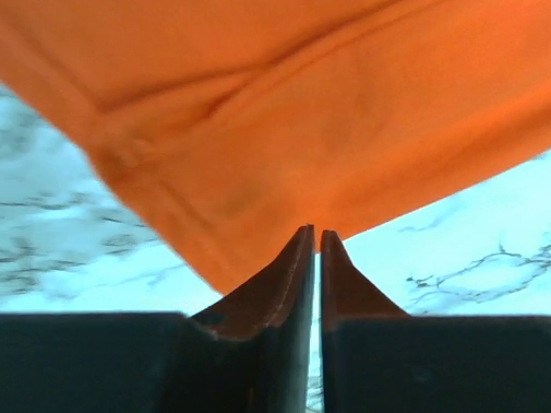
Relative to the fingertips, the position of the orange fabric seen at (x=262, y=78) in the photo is higher.
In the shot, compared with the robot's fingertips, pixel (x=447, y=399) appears lower.
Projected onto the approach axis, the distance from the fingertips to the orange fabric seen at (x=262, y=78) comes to 4.6 centimeters.
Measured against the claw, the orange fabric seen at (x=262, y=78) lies left.
